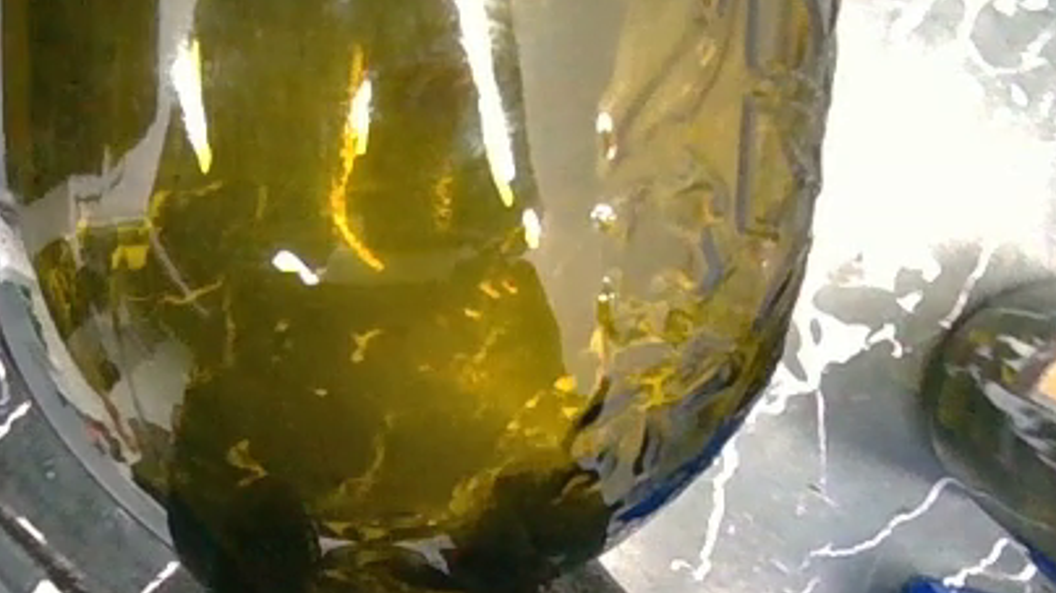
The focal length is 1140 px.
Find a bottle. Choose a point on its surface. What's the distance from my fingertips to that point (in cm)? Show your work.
Where the fingertips would meet: pixel (394, 540), depth ~ 14.9 cm
Bottle: pixel (393, 270), depth ~ 8.4 cm
Ahead = object depth - fingertip depth = 8.4 - 14.9 = -6.5 cm
Right of the fingertips ~ 0.3 cm
Down from the fingertips ~ -2.8 cm
Total distance = sqrt(ahead**2 + right**2 + down**2) = sqrt((-6.5)**2 + 0.3**2 + (-2.8)**2) = 7.1 cm
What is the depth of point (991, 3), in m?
0.327
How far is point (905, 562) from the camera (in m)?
0.365
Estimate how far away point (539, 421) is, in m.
0.090
